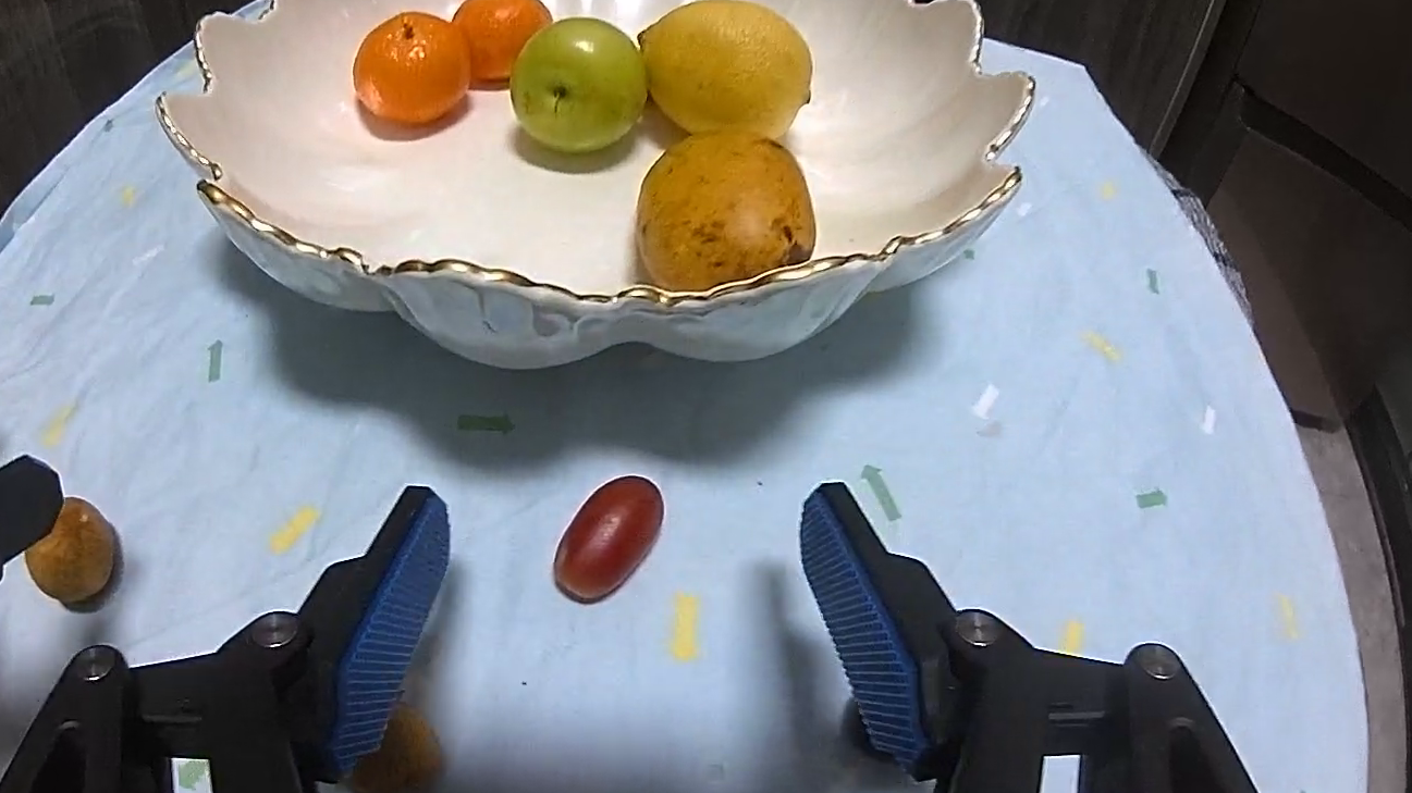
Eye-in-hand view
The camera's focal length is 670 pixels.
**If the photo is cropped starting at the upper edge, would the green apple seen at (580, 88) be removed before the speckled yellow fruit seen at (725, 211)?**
yes

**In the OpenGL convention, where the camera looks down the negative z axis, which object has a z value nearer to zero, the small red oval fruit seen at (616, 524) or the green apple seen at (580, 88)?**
the small red oval fruit

